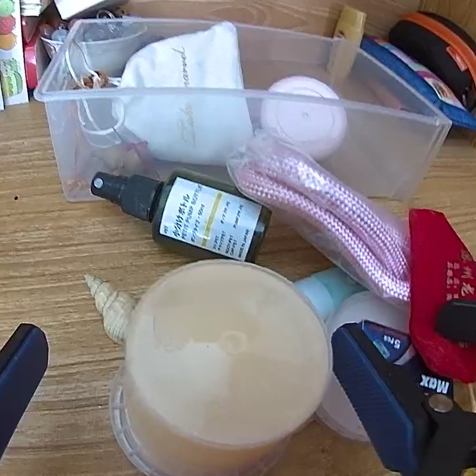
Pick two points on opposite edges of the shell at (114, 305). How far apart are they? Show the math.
True span ≈ 1.7 cm
Edges: (98, 312), (133, 298)
Apparent span = √((133 − 98)² + (312 − 298)²) = 38 px
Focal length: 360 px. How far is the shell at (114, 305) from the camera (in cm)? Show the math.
Depth = focal length × true span ÷ apparent span = 360 × 1.7 ÷ 38 = 16.1 cm
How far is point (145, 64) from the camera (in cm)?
22.9
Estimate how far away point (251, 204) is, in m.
0.163
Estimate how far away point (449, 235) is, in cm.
13.4
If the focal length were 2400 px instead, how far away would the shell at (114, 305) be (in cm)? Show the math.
Depth = focal length × true span ÷ apparent span = 2400 × 1.7 ÷ 38 = 107.4 cm
